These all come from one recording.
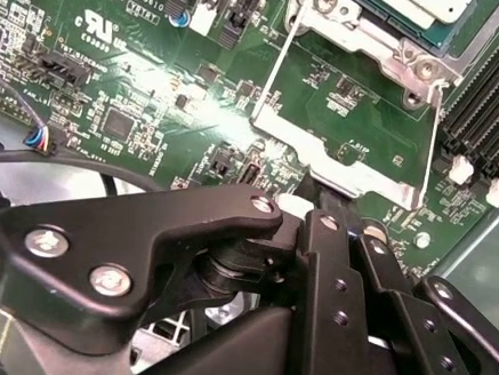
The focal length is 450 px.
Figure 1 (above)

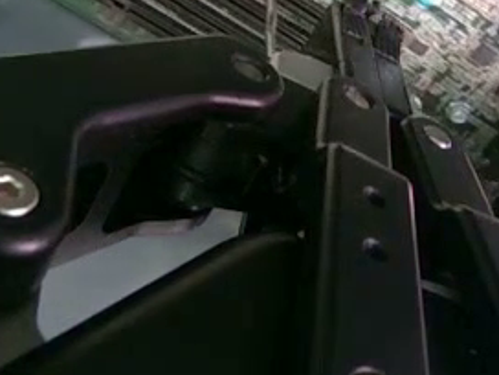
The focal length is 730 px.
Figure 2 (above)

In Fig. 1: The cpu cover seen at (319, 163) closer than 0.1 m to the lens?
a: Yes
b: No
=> b
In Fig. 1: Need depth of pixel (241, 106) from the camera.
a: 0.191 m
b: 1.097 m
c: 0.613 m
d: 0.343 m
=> a
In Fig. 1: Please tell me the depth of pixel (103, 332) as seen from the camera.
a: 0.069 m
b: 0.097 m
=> a
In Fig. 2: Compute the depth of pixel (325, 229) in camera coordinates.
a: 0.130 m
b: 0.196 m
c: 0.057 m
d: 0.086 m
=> d
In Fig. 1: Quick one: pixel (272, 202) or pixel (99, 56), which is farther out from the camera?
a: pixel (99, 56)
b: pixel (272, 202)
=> a
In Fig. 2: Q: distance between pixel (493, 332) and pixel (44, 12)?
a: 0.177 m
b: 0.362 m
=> a
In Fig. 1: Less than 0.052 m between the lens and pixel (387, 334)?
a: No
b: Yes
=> a
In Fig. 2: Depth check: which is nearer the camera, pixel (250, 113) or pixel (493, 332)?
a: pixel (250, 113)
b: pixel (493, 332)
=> b
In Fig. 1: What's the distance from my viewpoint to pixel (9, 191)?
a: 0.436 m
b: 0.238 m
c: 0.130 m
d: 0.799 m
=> b
